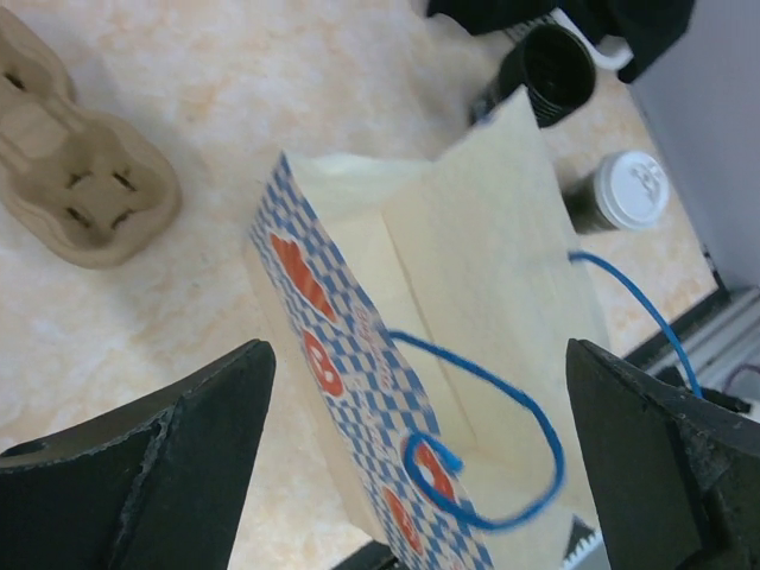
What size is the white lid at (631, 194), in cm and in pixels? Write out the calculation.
Real size ≈ 8.4 cm
Edges: (631, 151), (631, 228)
Size in pixels = 228 − 151 = 77 px
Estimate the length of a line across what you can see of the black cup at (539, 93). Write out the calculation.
Real size ≈ 8.0 cm
Edges: (505, 59), (563, 118)
Size in pixels = √((563 − 505)² + (118 − 59)²) = 83 px
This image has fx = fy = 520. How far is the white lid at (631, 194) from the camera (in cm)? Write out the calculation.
Depth = focal length × real size / size in pixels = 520 × 8.4 / 77 = 56.7 cm
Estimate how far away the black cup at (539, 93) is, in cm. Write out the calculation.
Depth = focal length × real size / size in pixels = 520 × 8.0 / 83 = 50.1 cm
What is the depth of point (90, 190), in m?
0.416
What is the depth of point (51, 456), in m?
0.066
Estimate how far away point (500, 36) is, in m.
0.637
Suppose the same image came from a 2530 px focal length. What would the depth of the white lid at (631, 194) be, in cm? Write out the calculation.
Depth = focal length × real size / size in pixels = 2530 × 8.4 / 77 = 276.0 cm
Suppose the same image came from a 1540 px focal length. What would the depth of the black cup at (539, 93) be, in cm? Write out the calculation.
Depth = focal length × real size / size in pixels = 1540 × 8.0 / 83 = 148.4 cm
